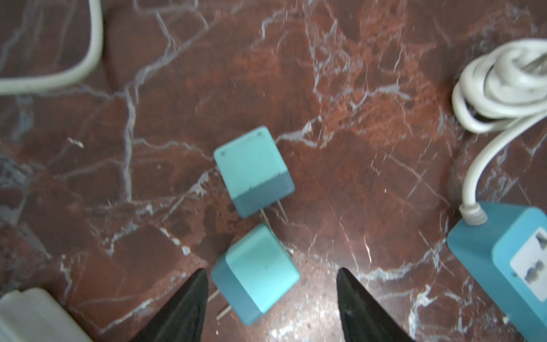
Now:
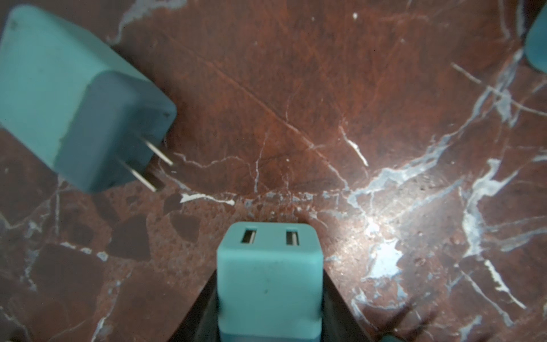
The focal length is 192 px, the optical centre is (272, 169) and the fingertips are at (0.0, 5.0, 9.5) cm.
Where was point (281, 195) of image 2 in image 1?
[322, 259]
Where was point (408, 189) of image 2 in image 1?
[387, 285]
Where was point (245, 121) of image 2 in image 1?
[319, 211]
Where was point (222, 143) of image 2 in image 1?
[302, 216]
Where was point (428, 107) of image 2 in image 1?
[405, 246]
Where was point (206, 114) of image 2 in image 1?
[301, 198]
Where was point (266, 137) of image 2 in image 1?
[326, 224]
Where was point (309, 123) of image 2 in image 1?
[350, 227]
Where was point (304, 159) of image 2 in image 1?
[341, 245]
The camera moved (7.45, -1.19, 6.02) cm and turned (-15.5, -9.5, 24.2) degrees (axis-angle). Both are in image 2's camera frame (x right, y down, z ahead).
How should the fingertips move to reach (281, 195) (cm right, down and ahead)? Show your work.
Same point in image 1: (322, 259)
Lens distortion: small
Corrected for the turn = (322, 259) rotated by (15.5, 9.5, -24.2) degrees = (375, 173)
Disparity in x = 375 - 281 = 94 px
Pixels from centre = 375 - 272 = 103 px
Depth = (focal length * move right - pixels from centre * move ahead) / disparity = (192 * 7.45 - 103 * 6.02) / 94 = (1430.4 - 620.06) / 94 = 810.34 / 94 = 8.6 cm
Right of the camera = (x - centre x) * depth / focal length = (281 - 272) * 8.6 / 192 = 0.4 cm
Down from the camera = (y - centre y) * depth / focal length = (195 - 169) * 8.6 / 192 = 1.2 cm
From the fingertips = (right, down, depth) - fingertips = (0.4, 1.2, 8.6) - (0.0, 5.0, 9.5) = (0.4, -3.8, -0.9) cm
Would the fingertips close on that exact spot? no
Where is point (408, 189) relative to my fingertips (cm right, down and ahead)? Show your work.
Same point in image 1: (387, 285)
Lens distortion: small
Corrected for the turn = (387, 285) rotated by (15.5, 9.5, -24.2) degrees = (452, 171)
Disparity in x = 452 - 408 = 44 px
Pixels from centre = 452 - 272 = 180 px
Depth = (focal length * move right - pixels from centre * move ahead) / disparity = (192 * 7.45 - 180 * 6.02) / 44 = (1430.4 - 1083.6) / 44 = 346.8 / 44 = 7.9 cm
Right of the camera = (x - centre x) * depth / focal length = (408 - 272) * 7.9 / 192 = 5.6 cm
Down from the camera = (y - centre y) * depth / focal length = (189 - 169) * 7.9 / 192 = 0.8 cm
From the fingertips = (right, down, depth) - fingertips = (5.6, 0.8, 7.9) - (0.0, 5.0, 9.5) = (5.6, -4.2, -1.6) cm
Would the fingertips close on that exact spot? no
